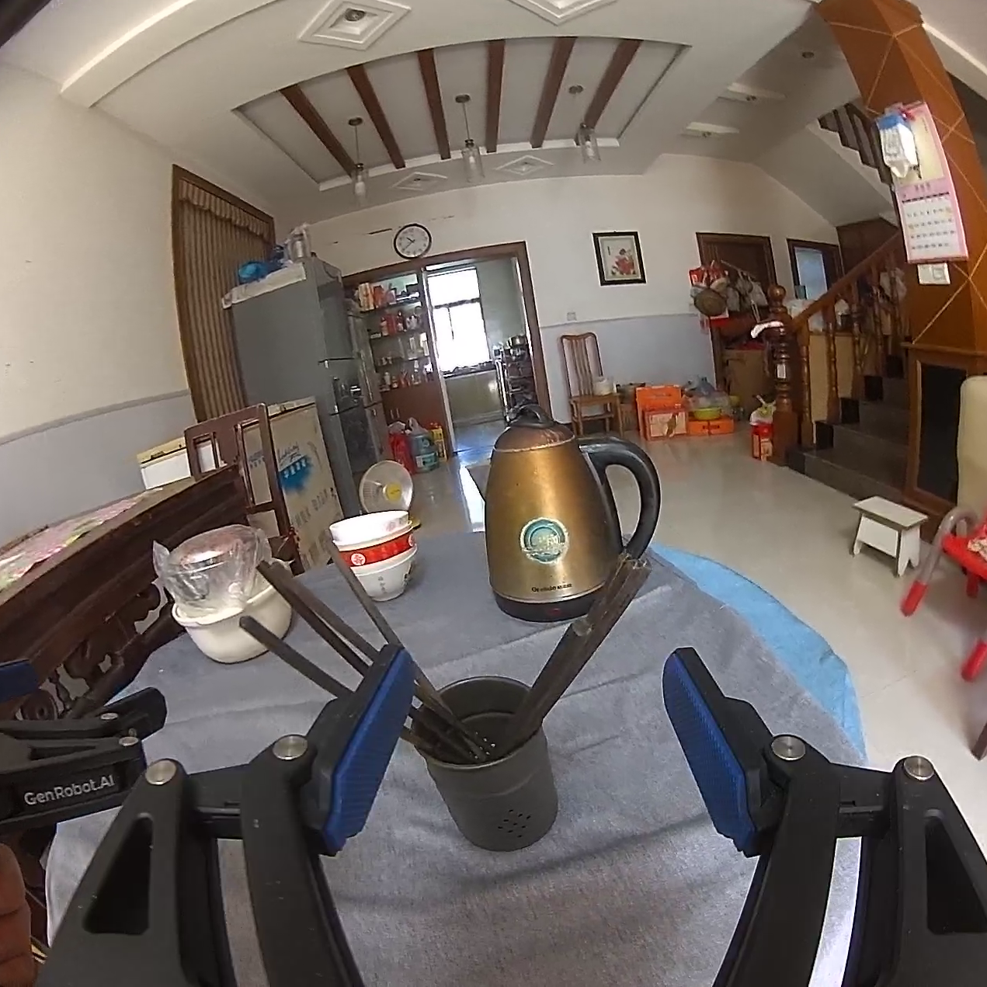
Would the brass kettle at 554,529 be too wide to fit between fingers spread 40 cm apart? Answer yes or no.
no
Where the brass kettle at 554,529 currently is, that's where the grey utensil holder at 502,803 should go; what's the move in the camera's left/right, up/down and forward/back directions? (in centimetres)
right 4.1 cm, up 16.0 cm, forward 26.6 cm
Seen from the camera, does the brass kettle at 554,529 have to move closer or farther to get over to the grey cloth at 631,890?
closer
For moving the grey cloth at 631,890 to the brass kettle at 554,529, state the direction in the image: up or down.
up
